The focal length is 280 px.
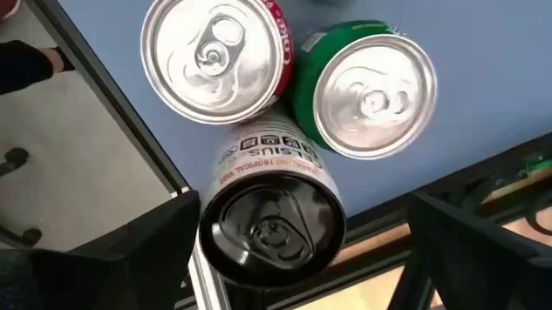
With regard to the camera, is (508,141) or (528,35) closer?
(528,35)

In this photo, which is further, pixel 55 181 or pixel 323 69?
pixel 55 181

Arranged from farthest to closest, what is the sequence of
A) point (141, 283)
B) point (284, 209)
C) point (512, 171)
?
1. point (512, 171)
2. point (284, 209)
3. point (141, 283)

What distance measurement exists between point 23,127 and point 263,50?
1168 mm

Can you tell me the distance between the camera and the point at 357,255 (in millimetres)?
274

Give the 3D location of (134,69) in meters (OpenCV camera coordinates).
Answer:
(-0.107, -0.065, 0.214)

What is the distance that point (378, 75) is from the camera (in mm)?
104

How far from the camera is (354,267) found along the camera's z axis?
27.4 centimetres

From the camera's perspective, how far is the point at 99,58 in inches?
8.26

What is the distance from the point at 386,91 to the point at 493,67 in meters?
0.19

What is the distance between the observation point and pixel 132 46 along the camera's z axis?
0.21 meters

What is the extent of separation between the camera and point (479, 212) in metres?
0.26

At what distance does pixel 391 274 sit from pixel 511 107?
0.621 feet

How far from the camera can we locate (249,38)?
0.319 ft

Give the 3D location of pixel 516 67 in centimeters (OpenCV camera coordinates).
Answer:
(20.2, -7.4, 23.1)

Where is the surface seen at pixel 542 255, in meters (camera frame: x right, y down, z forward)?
(0.059, 0.022, 0.061)

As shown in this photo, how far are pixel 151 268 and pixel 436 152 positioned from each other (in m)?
0.26

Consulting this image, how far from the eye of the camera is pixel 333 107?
11.0 cm

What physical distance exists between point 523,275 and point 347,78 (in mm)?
75

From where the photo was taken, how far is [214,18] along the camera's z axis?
0.09 meters

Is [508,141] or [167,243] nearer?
[167,243]

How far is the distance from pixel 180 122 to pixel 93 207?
40.85 inches

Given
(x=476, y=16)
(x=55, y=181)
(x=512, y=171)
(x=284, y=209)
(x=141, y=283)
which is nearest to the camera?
(x=141, y=283)
